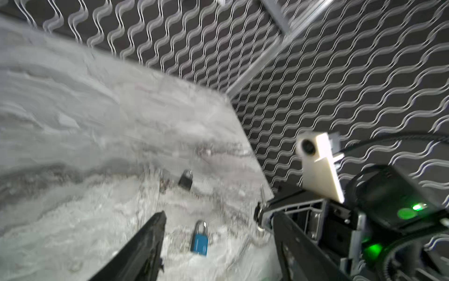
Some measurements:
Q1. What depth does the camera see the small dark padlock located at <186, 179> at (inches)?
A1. about 16.1 inches

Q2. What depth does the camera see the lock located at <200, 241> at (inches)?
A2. about 13.8 inches

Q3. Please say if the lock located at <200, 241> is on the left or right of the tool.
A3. left

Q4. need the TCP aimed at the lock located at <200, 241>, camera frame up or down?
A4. down

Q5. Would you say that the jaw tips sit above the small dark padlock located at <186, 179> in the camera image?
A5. no

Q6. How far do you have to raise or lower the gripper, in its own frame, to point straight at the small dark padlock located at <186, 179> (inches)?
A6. down by 7.8 inches

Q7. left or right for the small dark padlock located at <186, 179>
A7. left

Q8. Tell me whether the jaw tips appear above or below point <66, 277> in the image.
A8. above

